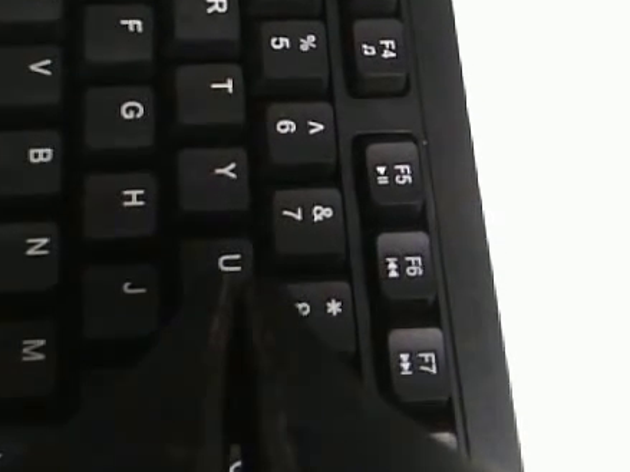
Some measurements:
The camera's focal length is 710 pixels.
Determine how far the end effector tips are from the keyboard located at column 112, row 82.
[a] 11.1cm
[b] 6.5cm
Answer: b
